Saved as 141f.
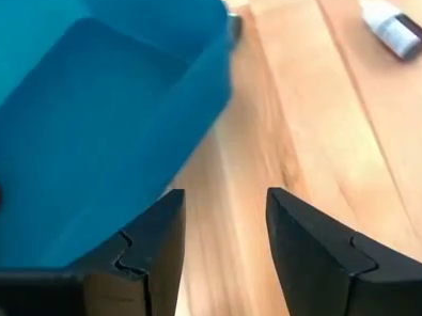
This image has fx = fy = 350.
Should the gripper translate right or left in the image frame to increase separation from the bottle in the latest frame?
left

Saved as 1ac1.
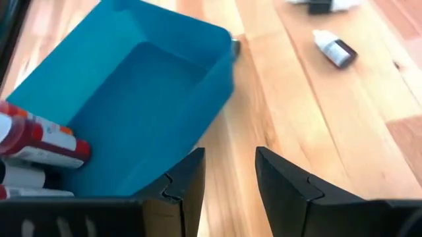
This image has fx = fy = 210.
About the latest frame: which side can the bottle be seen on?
right

